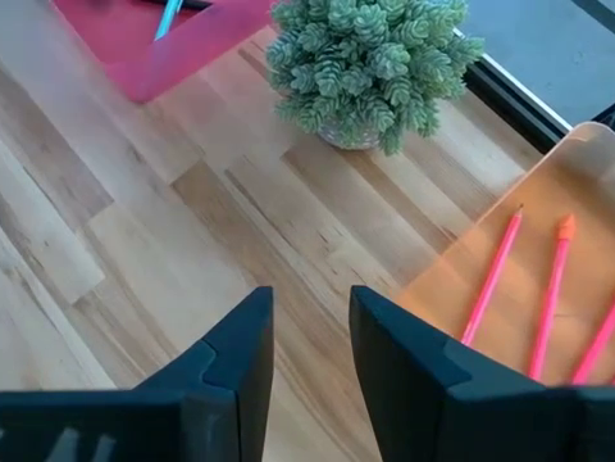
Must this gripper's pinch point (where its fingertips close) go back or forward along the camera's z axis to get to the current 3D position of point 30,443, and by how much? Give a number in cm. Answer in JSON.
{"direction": "back", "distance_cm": 7.6}

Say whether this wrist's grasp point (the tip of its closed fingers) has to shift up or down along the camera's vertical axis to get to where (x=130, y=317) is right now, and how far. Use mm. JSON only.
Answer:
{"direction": "down", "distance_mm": 51}

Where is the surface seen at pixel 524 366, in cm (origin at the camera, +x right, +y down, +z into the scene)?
(17.2, 10.8, 34.1)

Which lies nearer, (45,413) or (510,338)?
(45,413)

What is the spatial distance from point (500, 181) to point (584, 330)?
0.459 ft

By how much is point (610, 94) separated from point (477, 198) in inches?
58.27

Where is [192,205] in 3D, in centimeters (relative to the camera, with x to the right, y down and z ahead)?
(-10.0, -2.2, 35.5)

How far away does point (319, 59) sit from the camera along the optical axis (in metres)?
0.28

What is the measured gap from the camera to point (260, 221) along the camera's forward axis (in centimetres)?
35.6

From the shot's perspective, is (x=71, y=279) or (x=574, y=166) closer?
(x=71, y=279)

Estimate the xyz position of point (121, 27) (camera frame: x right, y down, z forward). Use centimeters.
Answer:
(-18.6, -20.2, 39.9)

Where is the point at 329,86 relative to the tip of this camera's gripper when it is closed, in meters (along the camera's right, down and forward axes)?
(0.012, -0.113, 0.163)

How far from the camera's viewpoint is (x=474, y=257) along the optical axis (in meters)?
0.36

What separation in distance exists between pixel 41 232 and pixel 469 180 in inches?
14.84

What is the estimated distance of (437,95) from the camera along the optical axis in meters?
0.30

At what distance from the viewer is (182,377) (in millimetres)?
60

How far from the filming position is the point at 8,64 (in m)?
0.38

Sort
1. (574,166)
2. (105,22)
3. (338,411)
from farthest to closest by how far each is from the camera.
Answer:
1. (105,22)
2. (574,166)
3. (338,411)

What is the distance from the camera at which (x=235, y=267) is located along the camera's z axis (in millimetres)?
343

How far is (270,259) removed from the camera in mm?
348

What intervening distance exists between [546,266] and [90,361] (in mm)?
382

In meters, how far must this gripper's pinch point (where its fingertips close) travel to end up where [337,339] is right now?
0.24

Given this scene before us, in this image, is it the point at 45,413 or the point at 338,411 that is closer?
the point at 45,413

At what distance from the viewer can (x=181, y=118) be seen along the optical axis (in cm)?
37.7

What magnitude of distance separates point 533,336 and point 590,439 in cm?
35.5

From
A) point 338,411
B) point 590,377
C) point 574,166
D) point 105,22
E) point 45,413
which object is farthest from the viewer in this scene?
point 105,22

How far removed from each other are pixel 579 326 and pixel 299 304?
230 mm
